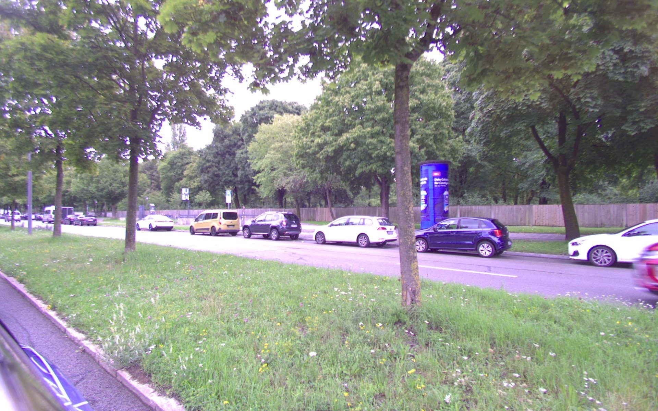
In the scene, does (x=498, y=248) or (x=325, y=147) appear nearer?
(x=498, y=248)

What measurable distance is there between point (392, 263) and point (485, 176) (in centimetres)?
3030

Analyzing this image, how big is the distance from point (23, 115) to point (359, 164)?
17.3 metres

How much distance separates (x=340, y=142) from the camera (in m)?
22.4

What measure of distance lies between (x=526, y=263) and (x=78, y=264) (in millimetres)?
12492

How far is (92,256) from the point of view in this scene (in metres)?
9.01

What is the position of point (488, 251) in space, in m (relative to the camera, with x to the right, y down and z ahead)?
(5.88, 1.63, 12.23)

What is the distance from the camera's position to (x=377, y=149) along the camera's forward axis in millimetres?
20958

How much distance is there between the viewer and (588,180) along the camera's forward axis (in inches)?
798

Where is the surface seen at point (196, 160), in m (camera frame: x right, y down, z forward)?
(-26.37, -8.79, 70.87)

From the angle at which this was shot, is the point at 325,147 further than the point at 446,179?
Yes

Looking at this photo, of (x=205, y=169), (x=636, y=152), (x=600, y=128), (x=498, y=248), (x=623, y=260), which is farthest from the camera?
(x=205, y=169)

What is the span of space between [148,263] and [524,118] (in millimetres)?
12290

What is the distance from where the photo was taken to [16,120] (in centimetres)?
1390

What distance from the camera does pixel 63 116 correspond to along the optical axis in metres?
9.33

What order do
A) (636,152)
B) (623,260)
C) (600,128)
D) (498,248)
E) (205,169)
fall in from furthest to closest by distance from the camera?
(205,169)
(636,152)
(600,128)
(498,248)
(623,260)

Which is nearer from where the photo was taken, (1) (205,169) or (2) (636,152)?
(2) (636,152)

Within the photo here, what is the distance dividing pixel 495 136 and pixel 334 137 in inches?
428

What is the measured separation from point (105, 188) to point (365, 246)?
58.3 m

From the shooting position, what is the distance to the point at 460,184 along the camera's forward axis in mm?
37075

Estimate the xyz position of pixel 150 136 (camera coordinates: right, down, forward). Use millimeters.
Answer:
(-4342, -1647, 8564)

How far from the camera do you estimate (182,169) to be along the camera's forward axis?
7618 centimetres

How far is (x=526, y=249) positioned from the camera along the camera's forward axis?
13.5 m
